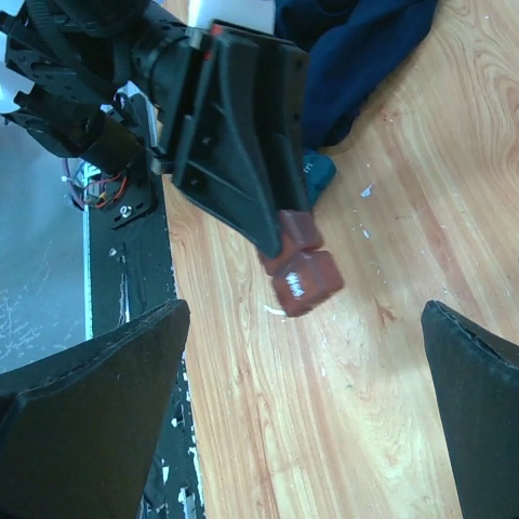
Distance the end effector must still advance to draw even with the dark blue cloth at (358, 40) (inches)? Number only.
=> 12.8
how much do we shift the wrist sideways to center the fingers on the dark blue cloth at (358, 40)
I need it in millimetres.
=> right by 40
